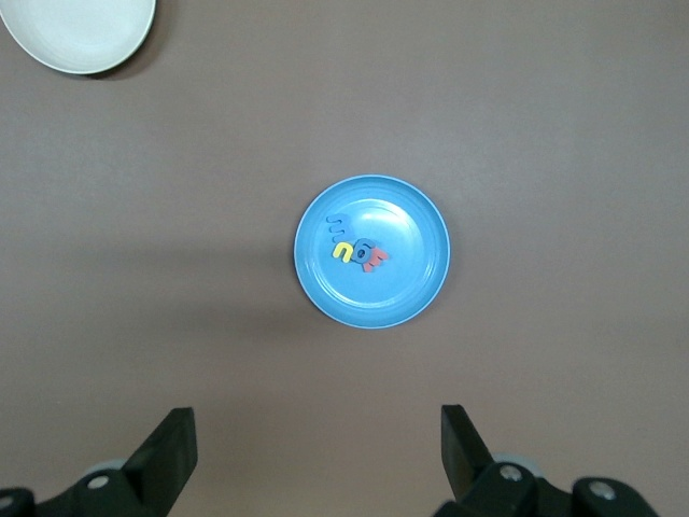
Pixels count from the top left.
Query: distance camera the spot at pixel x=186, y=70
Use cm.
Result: 53.2 centimetres
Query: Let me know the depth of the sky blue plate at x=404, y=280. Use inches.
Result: 21.7 inches
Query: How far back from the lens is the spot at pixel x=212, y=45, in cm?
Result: 52.7 centimetres
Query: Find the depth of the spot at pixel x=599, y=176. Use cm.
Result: 53.1 centimetres
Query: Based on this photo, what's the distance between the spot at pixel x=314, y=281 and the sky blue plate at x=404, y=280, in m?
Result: 0.117 metres
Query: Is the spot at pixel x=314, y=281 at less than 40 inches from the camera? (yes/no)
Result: yes
